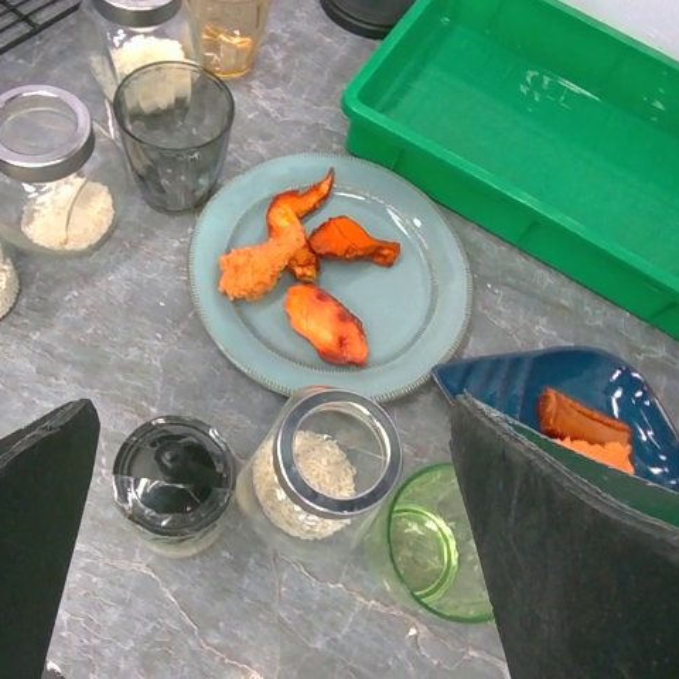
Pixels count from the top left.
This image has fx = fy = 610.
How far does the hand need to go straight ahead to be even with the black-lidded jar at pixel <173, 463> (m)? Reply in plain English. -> The black-lidded jar at pixel <173, 463>: 0.063 m.
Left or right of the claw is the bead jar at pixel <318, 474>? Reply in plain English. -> Should be right.
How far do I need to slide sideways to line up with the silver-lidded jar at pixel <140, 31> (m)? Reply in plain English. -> Should be 0.100 m left.
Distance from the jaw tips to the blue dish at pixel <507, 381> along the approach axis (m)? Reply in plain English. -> 0.179 m ahead.
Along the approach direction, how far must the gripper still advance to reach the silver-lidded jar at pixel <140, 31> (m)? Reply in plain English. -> That'd be 0.386 m.
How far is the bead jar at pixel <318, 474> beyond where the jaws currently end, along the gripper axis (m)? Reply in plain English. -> 0.067 m forward.
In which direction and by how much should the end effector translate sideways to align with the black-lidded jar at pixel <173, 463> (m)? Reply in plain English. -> My estimate is 0.050 m left.
